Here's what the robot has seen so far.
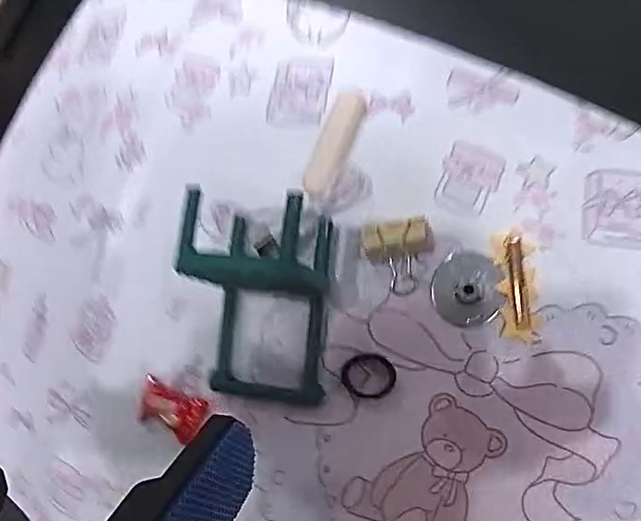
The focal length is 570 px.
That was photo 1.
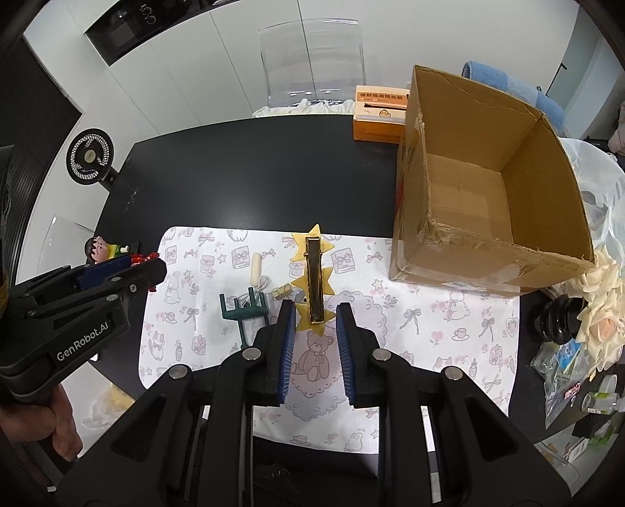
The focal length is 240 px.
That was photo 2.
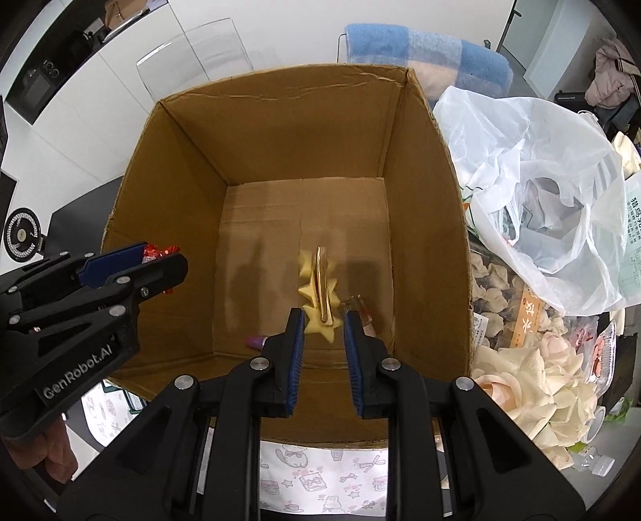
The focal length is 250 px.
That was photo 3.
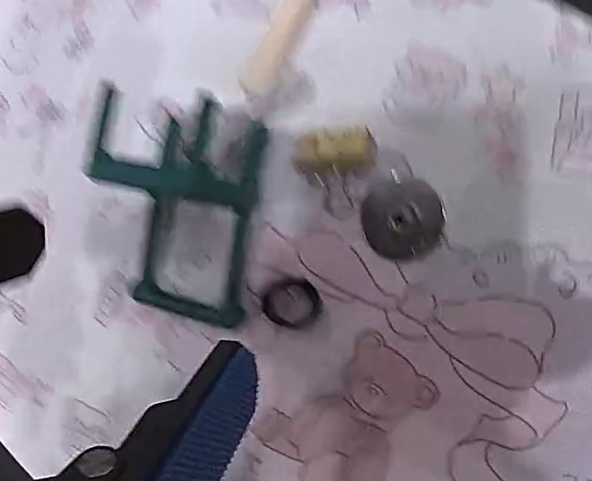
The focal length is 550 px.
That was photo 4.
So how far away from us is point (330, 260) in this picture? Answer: 0.250 metres
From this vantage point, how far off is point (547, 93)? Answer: 0.217 metres
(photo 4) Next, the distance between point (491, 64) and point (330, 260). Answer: 0.115 metres
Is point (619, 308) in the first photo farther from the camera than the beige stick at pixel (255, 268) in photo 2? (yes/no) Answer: no
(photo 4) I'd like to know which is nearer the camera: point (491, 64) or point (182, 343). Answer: point (491, 64)
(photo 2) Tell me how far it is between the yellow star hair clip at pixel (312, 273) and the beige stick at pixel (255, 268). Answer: 0.319 metres
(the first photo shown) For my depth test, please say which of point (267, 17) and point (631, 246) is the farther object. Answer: point (267, 17)
